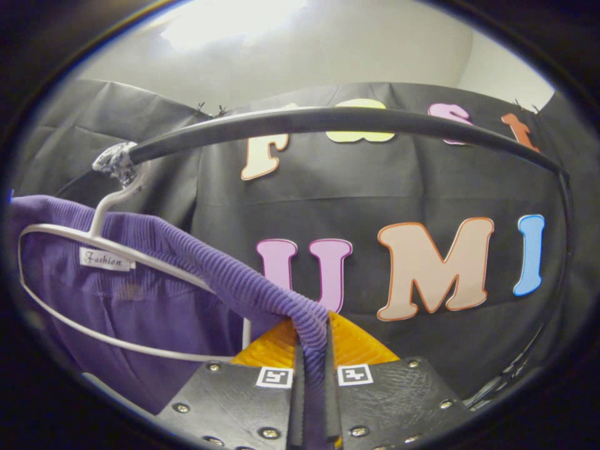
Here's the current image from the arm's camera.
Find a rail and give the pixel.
(335, 119)
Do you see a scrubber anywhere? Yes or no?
No
